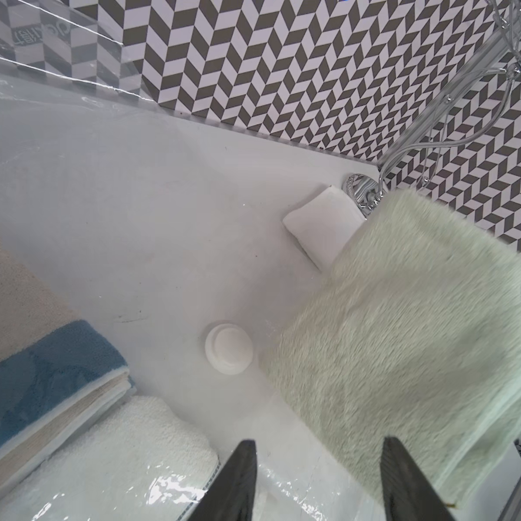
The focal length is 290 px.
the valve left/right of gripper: left
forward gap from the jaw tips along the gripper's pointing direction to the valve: 201 mm
